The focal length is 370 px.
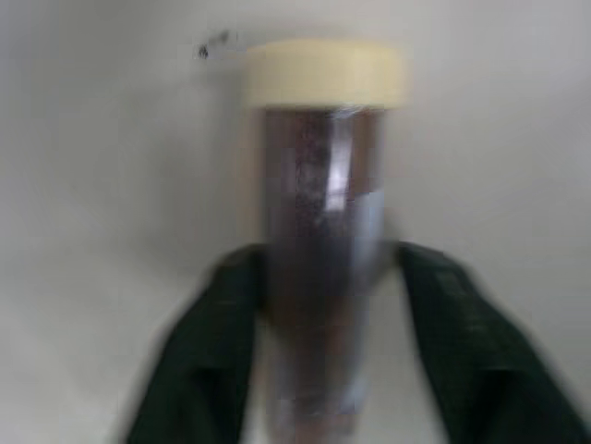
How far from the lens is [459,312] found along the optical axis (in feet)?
0.225

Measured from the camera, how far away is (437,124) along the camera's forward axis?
85 mm

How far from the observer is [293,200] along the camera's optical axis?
0.080m

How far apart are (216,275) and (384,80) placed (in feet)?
0.182

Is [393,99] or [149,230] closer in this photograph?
[393,99]

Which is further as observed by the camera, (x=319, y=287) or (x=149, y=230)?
(x=149, y=230)

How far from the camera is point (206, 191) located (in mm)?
100

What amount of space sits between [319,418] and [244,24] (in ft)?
0.337

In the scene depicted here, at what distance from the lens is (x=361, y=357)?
10.3 cm

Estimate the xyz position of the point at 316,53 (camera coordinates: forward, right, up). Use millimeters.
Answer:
(69, 4, 32)

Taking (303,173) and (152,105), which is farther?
(152,105)

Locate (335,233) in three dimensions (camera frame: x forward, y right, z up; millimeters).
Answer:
(81, 9, -2)

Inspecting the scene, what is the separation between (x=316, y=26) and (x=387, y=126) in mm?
29

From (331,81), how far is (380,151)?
0.025 metres

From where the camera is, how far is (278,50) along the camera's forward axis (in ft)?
0.233

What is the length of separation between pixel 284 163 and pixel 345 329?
43 mm

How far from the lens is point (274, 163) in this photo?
8.1 centimetres

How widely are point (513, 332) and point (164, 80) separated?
9.8cm

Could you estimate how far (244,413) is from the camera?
0.076 meters

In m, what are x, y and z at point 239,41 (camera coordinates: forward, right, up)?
(0.089, -0.013, 0.045)

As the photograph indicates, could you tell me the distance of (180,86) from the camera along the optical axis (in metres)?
0.095
